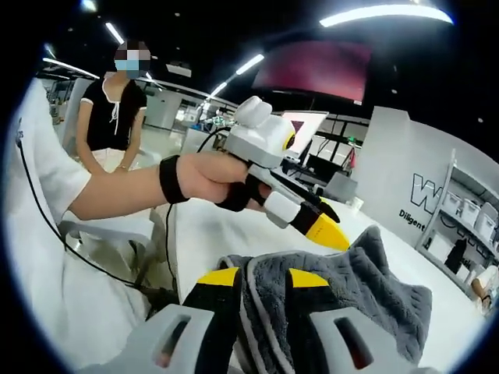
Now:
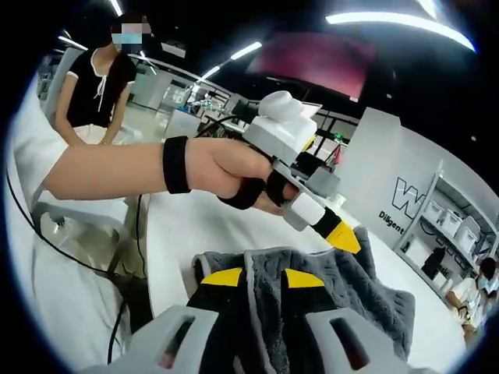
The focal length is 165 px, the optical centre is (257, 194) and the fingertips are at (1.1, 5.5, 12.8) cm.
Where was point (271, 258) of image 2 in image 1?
[286, 259]
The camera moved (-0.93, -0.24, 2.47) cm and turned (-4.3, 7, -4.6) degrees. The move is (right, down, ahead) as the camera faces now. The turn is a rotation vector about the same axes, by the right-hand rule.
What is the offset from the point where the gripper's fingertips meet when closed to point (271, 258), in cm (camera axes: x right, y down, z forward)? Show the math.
Same point in image 1: (286, 259)
Lens distortion: too large to triangulate
Depth: about 15.8 cm
Right of the camera: about 1.4 cm
Down from the camera: about 6.5 cm
From the fingertips = (right, down, depth) - fingertips = (1.4, 6.5, 15.8) - (1.1, 5.5, 12.8) = (0.3, 1.0, 3.0) cm
Between the fingers? no
